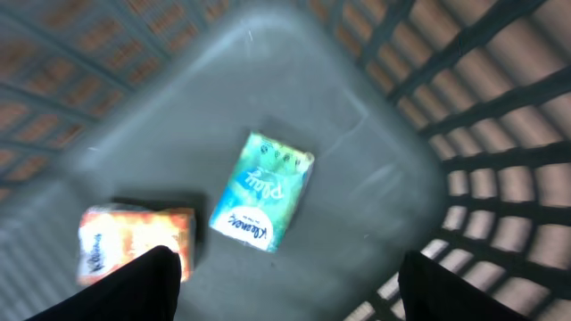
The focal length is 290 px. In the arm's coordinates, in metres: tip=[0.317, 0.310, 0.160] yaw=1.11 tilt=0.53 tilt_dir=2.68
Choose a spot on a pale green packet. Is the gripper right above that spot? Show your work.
Pale green packet: at (252, 214)
Where the gripper would land: (284, 221)
Offset right in the image: about -0.023 m
Offset up in the image: about 0.004 m
Image right, in the arm's axes = (cos(yaw), sin(yaw)) = (cos(1.11), sin(1.11)) = (0.445, 0.896)
Image up, in the arm's axes = (-sin(yaw), cos(yaw)) = (-0.896, 0.445)
Move = offset right * image right + offset up * image up = -0.023 * (0.445, 0.896) + 0.004 * (-0.896, 0.445) = (-0.014, -0.019) m
Goal = tip + move = (0.317, 0.310) + (-0.014, -0.019) = (0.303, 0.291) m
Length of the move = sqrt((-0.014)^2 + (-0.019)^2) = 0.024 m
Lined up (within 0.02 m)? 0.024 >= 0.02, so no
